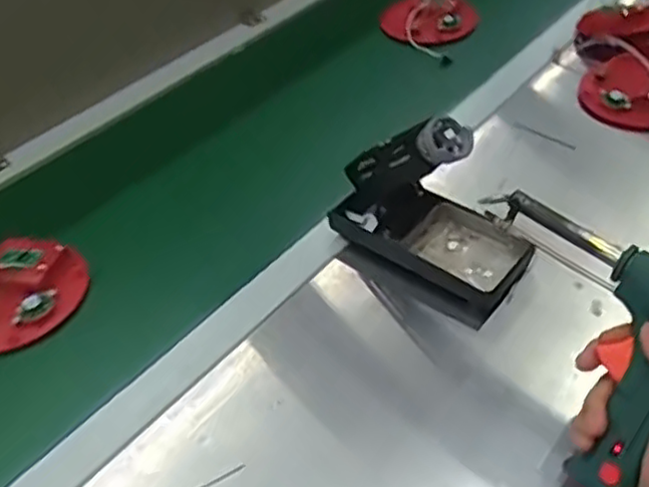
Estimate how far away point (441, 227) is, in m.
0.537
